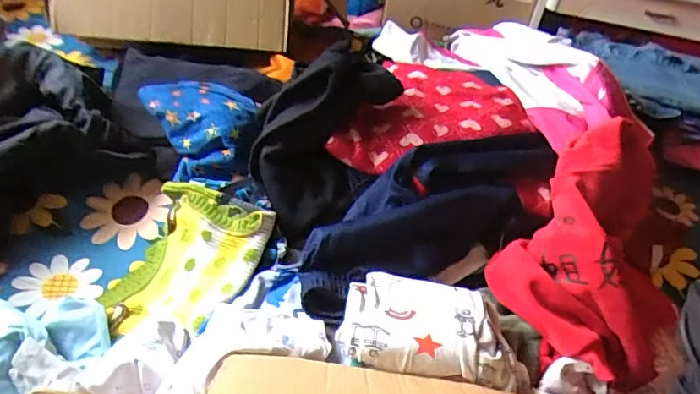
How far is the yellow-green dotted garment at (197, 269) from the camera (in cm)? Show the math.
Opposite edges: (201, 185), (115, 338)
Actual span ≈ 27.1 cm
Span in pixels = √((201 − 115)² + (338 − 185)²) = 176 px
Focal length ≈ 500 px
Distance from the camera = focal length × actual span / span in pixels = 500 × 27.1 / 176 = 77.0 cm
